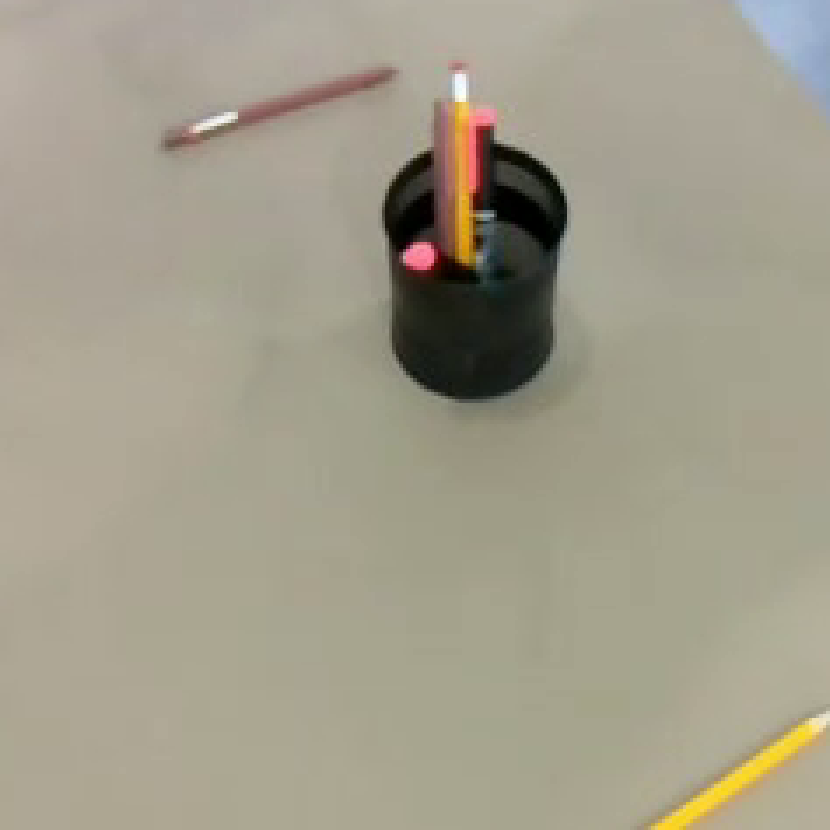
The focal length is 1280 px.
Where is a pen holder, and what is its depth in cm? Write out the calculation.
Position in the image: (474, 337)
Endpoints: (395, 279), (555, 266)
Size in pixels = sqrt((555 - 395)**2 + (279 - 266)**2) = 161 px
Actual size ~ 7.0 cm
Distance = focal length * actual size / size in pixels = 1280 * 7.0 / 161 = 55.7 cm
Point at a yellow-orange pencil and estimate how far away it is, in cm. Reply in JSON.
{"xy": [793, 740], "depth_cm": 55.1}
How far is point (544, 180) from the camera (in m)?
0.554
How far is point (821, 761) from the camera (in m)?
0.553
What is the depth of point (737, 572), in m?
0.587
